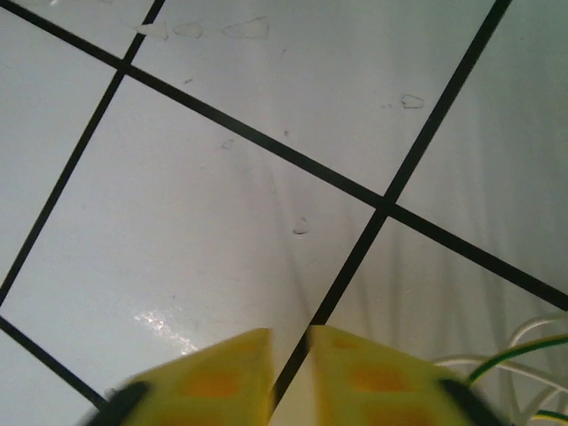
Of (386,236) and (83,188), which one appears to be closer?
(386,236)

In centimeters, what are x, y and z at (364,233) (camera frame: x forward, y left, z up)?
(10.1, -2.3, -0.5)

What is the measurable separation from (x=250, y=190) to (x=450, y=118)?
61 millimetres

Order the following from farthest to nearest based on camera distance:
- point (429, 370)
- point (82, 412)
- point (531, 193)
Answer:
point (82, 412) → point (531, 193) → point (429, 370)

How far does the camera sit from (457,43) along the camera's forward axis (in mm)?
99

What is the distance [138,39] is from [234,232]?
0.248 feet

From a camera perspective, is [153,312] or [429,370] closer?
[429,370]

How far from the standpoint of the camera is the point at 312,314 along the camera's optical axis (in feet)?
0.336

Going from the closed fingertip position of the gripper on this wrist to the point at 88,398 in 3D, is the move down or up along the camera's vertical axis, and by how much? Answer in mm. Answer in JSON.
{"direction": "down", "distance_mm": 26}

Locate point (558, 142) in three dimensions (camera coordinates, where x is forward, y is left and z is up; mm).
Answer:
(93, -73, 20)

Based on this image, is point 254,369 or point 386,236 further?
point 386,236

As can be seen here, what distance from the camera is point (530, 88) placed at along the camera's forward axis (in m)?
0.095

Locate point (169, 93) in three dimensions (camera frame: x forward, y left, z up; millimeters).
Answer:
(116, 38, 41)

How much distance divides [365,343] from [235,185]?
0.059 m

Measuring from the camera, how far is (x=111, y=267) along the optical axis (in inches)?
4.58

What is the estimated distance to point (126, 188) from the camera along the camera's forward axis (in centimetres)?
11.7

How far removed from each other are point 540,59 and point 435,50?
28 mm

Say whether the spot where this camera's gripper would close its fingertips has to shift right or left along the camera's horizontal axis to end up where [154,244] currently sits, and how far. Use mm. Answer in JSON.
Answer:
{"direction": "left", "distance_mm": 44}

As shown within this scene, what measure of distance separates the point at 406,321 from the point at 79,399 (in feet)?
0.355

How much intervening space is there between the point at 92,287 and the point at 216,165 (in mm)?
59

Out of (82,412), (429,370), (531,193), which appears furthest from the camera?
(82,412)

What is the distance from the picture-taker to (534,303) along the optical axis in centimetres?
9.1

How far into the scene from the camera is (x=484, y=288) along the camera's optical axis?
9.4 cm

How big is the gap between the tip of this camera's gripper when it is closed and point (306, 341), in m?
0.011

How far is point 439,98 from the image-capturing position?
0.326 feet

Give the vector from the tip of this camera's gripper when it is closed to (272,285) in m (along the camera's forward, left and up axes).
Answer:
(0.012, 0.006, 0.014)

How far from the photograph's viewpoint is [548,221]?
9.2 cm
